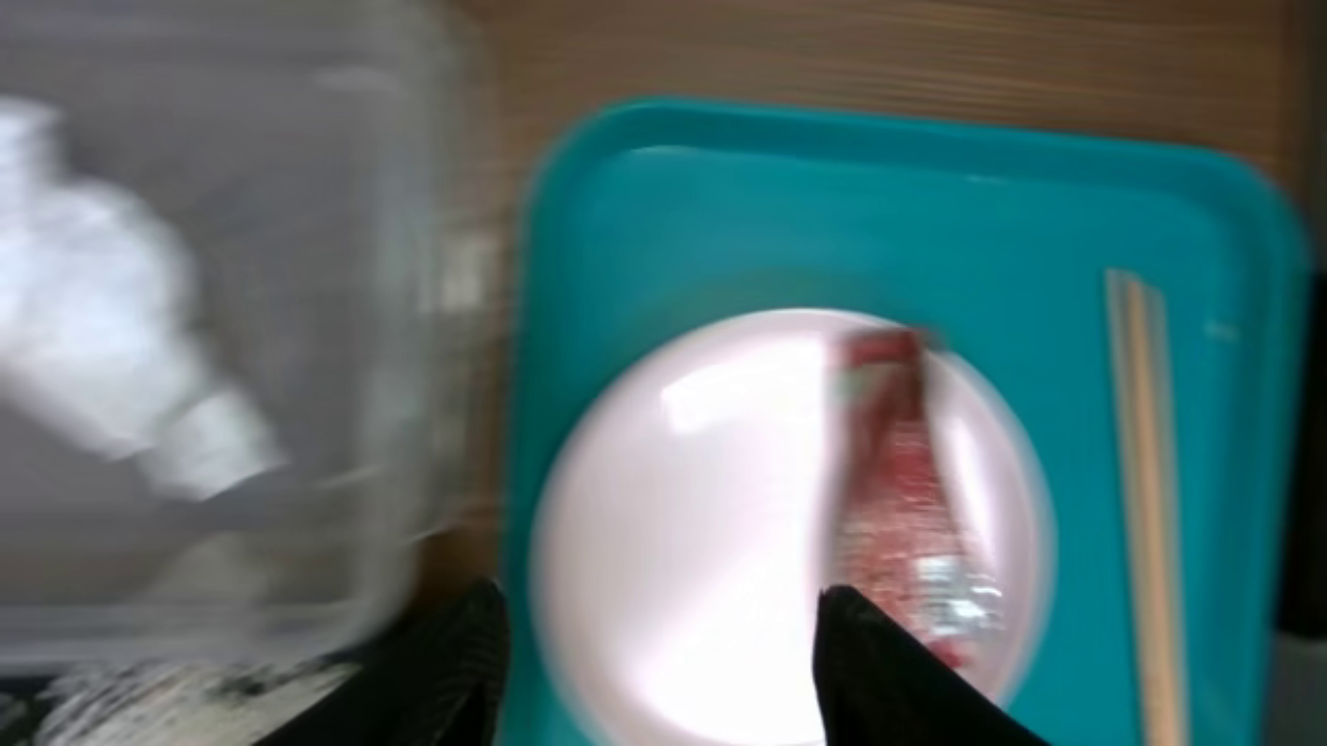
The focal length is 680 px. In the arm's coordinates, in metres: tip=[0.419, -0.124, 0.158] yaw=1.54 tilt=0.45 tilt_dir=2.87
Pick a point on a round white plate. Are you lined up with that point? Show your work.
Round white plate: at (685, 529)
Where the gripper would land: (613, 461)
Offset right in the picture: about 0.027 m
Offset up in the picture: about -0.026 m
Picture right, in the arm's axes = (cos(yaw), sin(yaw)) = (cos(1.54), sin(1.54)) = (0.031, 1.000)
Picture up, in the arm's axes = (-sin(yaw), cos(yaw)) = (-1.000, 0.031)
Move = offset right * picture right + offset up * picture up = 0.027 * (0.031, 1.000) + (-0.026) * (-1.000, 0.031) = (0.027, 0.026) m
New position = tip + move = (0.419, -0.124) + (0.027, 0.026) = (0.446, -0.098) m
Length of the move = sqrt(0.027^2 + 0.026^2) = 0.037 m
Lined up (within 0.02 m)? 0.037 >= 0.02, so no
